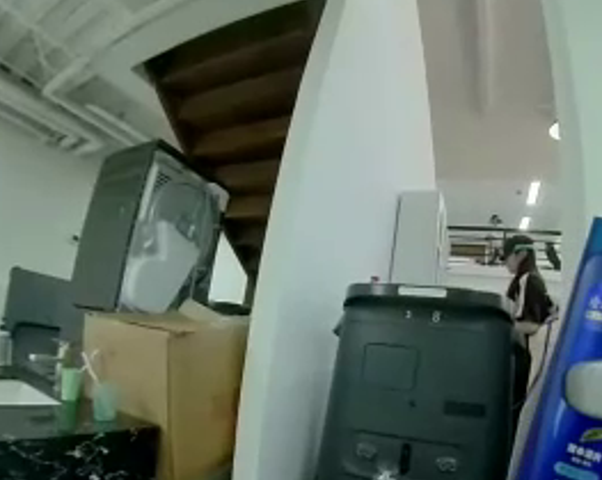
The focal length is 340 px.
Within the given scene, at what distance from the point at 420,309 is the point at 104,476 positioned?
924mm

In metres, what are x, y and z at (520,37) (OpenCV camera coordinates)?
(2.782, -2.944, 4.000)

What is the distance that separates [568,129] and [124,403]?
4.597ft

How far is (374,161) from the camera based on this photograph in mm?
1749

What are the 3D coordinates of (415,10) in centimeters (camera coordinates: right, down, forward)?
(83.1, -192.0, 259.7)

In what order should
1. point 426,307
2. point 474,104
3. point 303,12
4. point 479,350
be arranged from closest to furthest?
point 479,350, point 426,307, point 303,12, point 474,104

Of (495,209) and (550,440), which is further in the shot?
(495,209)

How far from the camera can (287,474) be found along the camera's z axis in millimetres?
970

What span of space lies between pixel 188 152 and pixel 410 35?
1829 millimetres

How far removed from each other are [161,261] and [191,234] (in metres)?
0.247

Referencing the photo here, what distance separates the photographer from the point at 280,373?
990 millimetres

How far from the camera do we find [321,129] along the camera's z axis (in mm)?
1256

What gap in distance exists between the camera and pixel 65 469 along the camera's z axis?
0.599m

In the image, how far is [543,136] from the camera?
5190 mm

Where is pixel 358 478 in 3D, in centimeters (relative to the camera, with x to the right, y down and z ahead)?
(13.7, 65.4, 79.3)

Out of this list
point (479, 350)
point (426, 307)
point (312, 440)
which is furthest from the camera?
point (312, 440)

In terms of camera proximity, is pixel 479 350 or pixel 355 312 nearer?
pixel 479 350

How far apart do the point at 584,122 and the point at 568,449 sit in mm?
746

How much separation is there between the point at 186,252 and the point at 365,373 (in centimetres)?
125.1

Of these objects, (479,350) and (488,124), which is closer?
(479,350)

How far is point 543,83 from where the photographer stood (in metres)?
4.476

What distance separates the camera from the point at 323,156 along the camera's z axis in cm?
126.7

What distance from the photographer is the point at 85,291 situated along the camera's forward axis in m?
1.641
